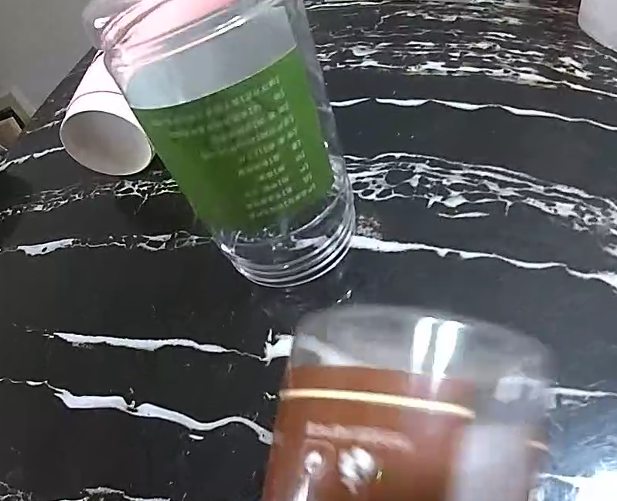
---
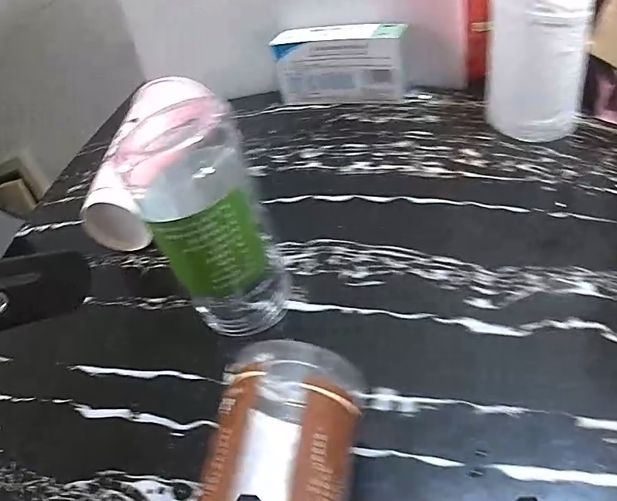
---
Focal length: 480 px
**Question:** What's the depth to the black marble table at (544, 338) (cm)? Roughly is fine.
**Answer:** 24

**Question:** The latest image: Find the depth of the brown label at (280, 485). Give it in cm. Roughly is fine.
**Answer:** 16

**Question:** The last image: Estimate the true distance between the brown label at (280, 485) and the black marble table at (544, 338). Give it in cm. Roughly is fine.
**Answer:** 17

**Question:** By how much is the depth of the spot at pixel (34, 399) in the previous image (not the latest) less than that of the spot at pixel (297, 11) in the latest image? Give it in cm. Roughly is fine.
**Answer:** 24

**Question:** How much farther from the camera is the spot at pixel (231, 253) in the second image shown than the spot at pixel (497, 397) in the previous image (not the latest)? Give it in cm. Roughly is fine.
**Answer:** 16

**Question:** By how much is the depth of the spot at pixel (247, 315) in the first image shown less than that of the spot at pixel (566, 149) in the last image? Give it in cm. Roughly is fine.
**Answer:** 16

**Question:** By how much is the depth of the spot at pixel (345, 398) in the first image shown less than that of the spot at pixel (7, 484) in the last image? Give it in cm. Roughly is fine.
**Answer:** 17

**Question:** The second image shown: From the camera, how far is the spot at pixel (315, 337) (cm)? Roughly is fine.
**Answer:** 27

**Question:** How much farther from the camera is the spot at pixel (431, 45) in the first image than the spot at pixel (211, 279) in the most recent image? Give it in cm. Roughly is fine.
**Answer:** 5

